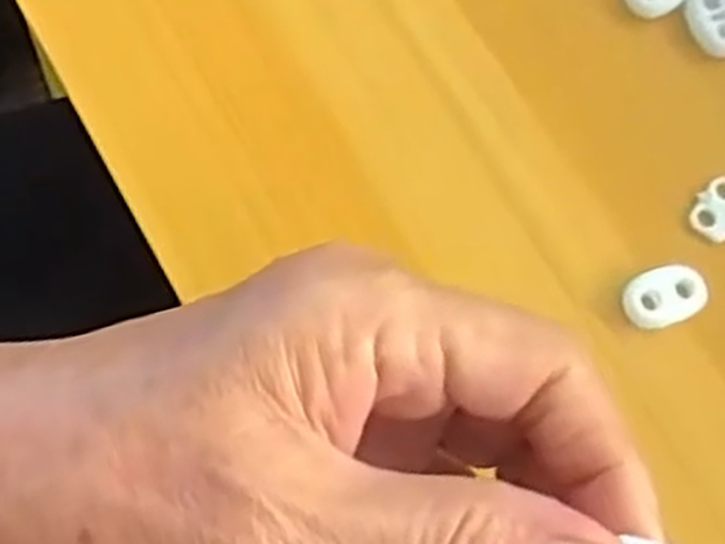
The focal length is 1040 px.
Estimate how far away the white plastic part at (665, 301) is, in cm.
28.4
